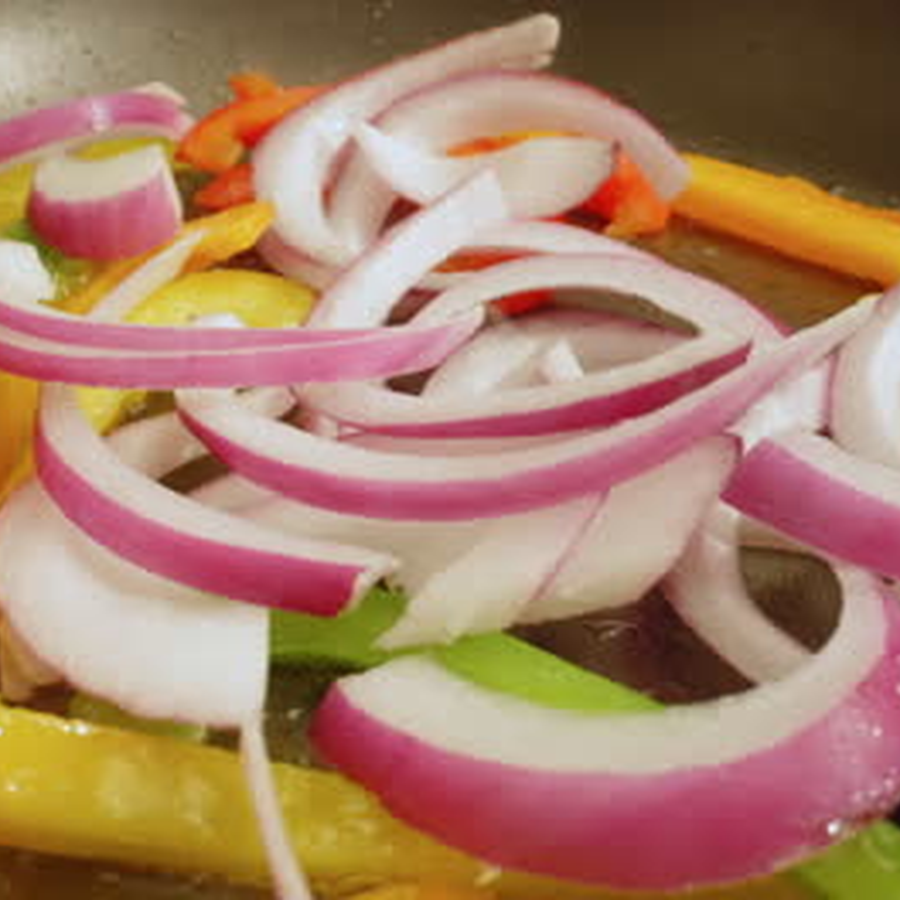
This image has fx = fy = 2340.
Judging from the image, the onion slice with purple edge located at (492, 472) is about 69 mm long.
